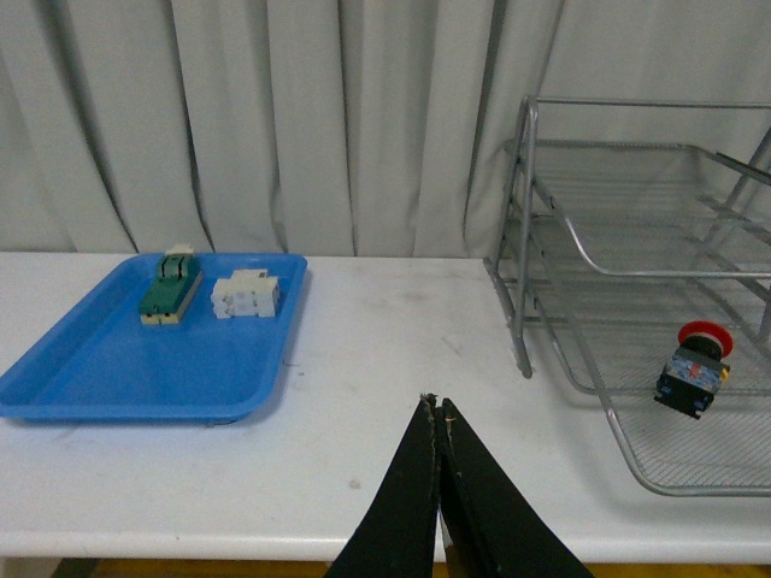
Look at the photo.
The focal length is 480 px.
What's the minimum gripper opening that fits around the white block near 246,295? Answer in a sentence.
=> I'd put it at 81 millimeters.
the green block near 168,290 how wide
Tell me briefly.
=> Close to 54 millimeters.
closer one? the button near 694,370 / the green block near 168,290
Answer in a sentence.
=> The button is closer.
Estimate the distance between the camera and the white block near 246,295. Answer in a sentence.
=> It's roughly 597 millimeters from the lens.
